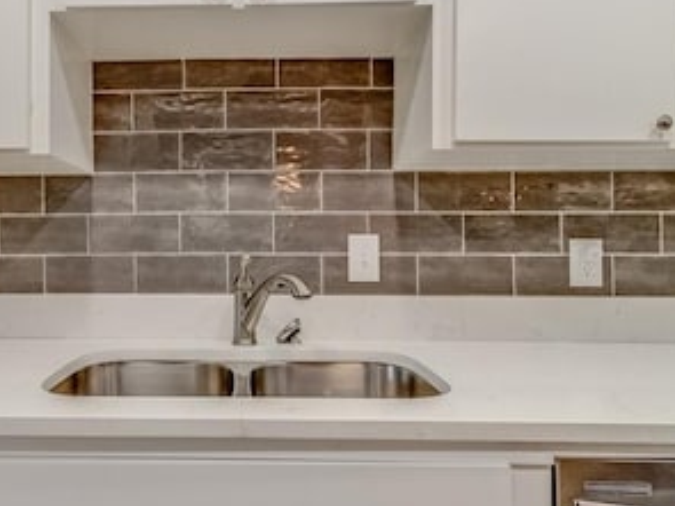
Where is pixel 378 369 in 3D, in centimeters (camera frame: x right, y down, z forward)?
(8, 27, 161)

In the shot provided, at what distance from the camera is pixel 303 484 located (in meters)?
0.99

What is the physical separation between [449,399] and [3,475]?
70 cm

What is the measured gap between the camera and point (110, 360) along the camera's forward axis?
1.49m

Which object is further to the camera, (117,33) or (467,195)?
(467,195)

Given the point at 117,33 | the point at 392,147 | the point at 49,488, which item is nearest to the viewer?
the point at 49,488

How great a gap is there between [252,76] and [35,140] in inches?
23.7

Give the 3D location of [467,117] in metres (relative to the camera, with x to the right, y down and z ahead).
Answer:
(0.24, -0.27, 1.40)

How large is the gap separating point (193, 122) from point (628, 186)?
1067mm

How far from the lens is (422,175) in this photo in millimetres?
1731

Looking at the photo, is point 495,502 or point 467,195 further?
point 467,195

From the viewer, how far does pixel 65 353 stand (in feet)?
4.63

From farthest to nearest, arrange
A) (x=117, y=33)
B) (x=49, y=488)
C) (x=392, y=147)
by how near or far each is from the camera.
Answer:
(x=392, y=147), (x=117, y=33), (x=49, y=488)

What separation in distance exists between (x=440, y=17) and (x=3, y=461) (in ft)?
3.73

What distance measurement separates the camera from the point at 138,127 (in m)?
1.61

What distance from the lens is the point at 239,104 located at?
165 cm

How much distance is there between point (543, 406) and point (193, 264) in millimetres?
872

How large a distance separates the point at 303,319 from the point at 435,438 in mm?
701

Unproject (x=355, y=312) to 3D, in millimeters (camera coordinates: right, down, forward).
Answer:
(33, 146, 1688)

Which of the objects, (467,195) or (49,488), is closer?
(49,488)

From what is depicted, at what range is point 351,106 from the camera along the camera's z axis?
1.70 meters

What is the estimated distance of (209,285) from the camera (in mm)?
1640

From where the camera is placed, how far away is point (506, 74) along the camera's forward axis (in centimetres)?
140
